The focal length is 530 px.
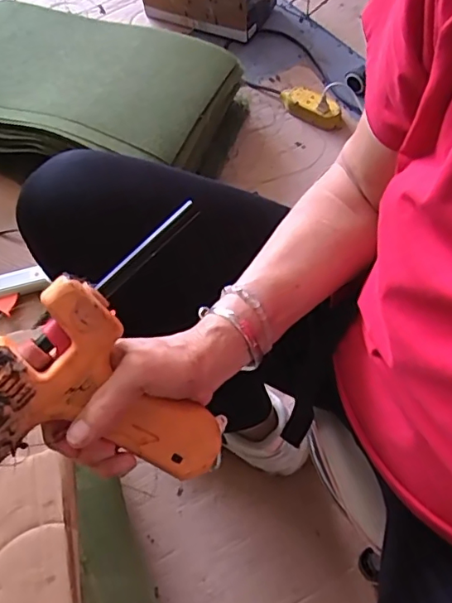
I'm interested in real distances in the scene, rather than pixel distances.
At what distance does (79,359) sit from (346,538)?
21.48 inches

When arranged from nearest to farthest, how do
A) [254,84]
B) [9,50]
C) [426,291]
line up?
[426,291] < [9,50] < [254,84]

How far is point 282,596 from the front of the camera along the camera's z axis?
70.4cm

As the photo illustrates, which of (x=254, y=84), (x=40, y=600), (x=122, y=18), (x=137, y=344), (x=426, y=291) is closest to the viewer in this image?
(x=426, y=291)

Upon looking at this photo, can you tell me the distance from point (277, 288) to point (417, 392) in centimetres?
12.4

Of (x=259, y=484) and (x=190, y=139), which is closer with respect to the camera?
(x=259, y=484)

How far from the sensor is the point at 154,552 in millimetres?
727

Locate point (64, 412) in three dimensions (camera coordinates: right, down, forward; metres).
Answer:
(-0.097, 0.066, 0.331)

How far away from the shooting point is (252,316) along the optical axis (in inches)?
15.34

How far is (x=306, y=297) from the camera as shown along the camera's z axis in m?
0.416

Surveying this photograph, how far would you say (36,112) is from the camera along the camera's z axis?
0.872m

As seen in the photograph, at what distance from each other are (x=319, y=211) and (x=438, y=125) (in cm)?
14.6

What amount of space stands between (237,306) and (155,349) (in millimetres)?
73

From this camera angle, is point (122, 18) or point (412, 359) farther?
point (122, 18)

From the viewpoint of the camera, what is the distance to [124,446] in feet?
1.148

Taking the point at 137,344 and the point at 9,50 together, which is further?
the point at 9,50

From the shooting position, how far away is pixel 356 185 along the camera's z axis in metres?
0.426

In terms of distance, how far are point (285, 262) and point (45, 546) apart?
0.280m

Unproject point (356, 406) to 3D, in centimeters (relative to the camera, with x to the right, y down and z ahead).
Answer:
(10.1, 7.9, 42.3)

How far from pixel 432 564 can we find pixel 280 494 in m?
0.363

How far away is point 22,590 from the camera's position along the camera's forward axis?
41.6 cm

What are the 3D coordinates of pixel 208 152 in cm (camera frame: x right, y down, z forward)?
(-3.3, -27.8, 96.5)

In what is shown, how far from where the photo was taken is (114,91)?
0.894 meters
